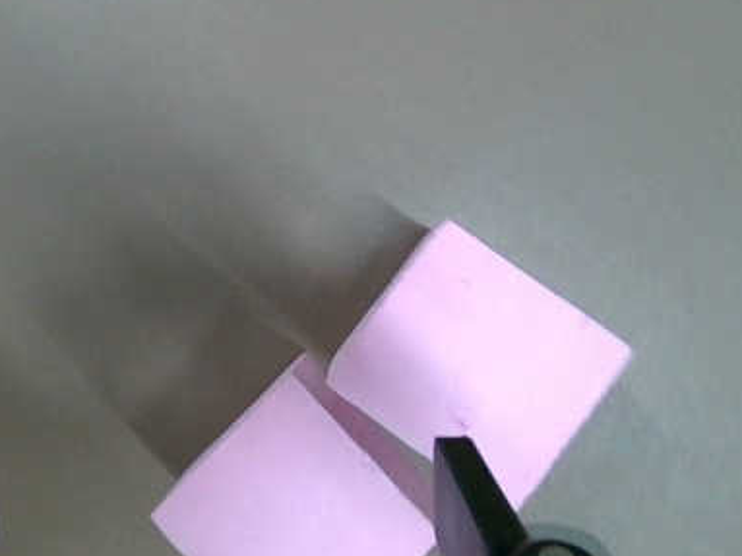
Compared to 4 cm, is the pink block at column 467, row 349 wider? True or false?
True.

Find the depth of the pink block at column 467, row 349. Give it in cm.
Maybe 21.5 cm.

